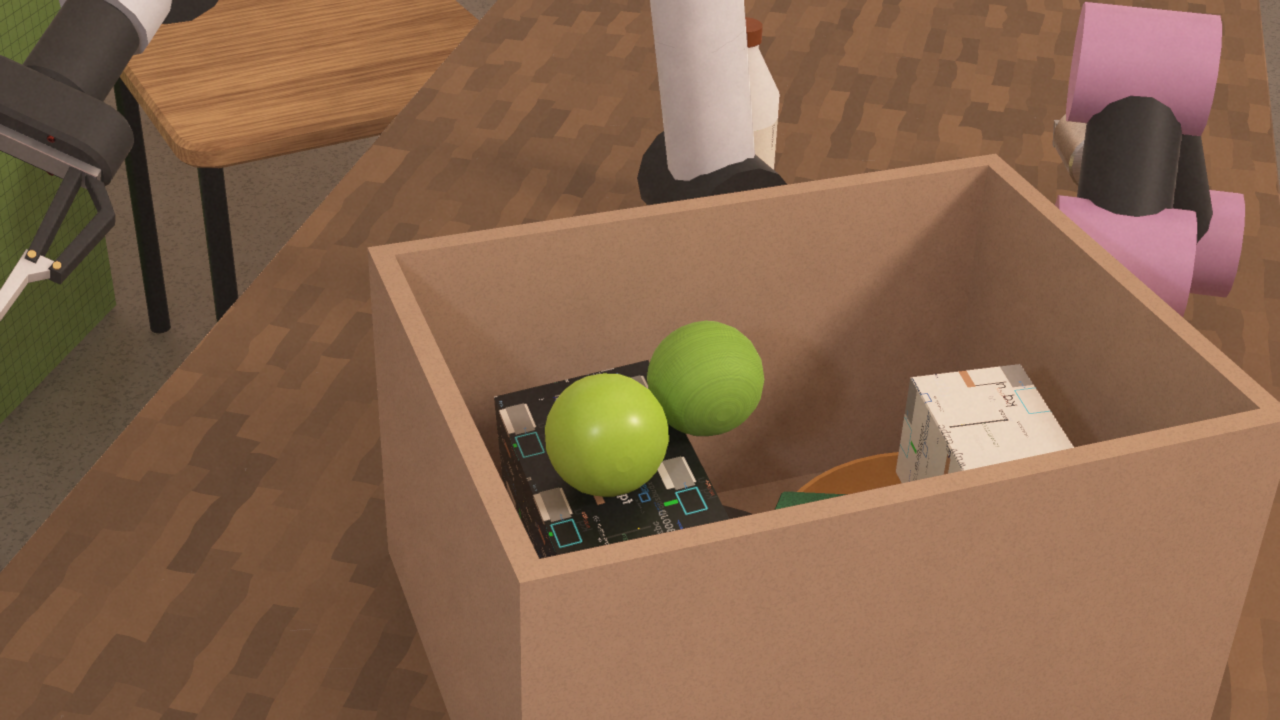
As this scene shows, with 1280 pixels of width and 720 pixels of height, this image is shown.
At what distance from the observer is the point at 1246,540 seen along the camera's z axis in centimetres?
90.2

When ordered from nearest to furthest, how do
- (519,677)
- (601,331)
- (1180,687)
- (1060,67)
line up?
(519,677) → (1180,687) → (601,331) → (1060,67)

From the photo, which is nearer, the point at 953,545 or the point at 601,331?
the point at 953,545

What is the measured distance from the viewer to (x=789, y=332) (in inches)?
43.36

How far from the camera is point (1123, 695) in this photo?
3.077ft

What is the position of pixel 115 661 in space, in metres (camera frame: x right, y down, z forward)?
(-0.304, 0.175, 1.012)

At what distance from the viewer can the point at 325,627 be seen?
1.04 m

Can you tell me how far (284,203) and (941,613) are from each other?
2047 mm

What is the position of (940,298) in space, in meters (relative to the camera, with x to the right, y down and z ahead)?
(0.194, -0.040, 1.130)

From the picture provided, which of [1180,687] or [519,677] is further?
[1180,687]

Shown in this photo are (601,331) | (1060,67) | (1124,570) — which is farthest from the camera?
(1060,67)

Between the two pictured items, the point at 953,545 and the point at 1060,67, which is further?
the point at 1060,67

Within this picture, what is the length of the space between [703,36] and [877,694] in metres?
0.43

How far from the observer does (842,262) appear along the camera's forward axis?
3.563 ft

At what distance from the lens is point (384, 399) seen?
1013mm

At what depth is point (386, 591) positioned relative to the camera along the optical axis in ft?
3.51

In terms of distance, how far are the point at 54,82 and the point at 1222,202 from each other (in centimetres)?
78.6

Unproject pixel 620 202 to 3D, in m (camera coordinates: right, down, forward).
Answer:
(-0.017, -0.134, 1.492)

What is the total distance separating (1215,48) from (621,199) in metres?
0.57

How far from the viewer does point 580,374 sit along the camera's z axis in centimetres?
106.3

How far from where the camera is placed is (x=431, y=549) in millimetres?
945

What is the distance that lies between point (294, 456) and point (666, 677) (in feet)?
1.49

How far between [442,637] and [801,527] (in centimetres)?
26.3
